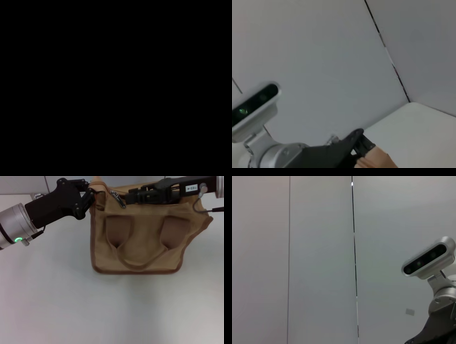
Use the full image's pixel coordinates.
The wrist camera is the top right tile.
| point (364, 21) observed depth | 82.1 cm |
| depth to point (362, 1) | 81.0 cm |
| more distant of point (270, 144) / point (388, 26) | Point (388, 26) |
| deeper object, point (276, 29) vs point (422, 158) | Point (276, 29) |
